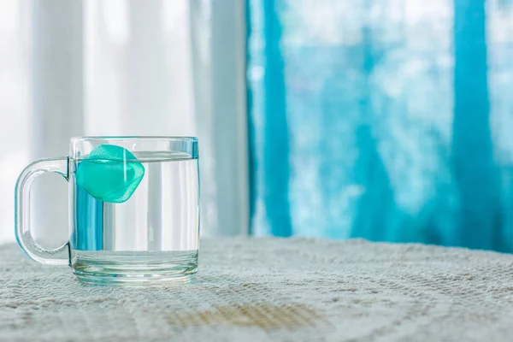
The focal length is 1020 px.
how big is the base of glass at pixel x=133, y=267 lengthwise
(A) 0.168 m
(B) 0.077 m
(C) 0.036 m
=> (B)
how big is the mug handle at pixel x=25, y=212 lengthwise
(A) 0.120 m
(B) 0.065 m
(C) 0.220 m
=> (B)
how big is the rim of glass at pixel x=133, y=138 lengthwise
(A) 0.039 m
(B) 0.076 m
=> (B)
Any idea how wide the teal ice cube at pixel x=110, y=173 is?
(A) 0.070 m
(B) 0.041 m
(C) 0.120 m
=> (B)
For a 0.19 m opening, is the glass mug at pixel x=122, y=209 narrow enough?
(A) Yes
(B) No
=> (A)
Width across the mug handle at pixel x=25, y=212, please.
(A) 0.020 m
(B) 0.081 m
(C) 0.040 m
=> (C)
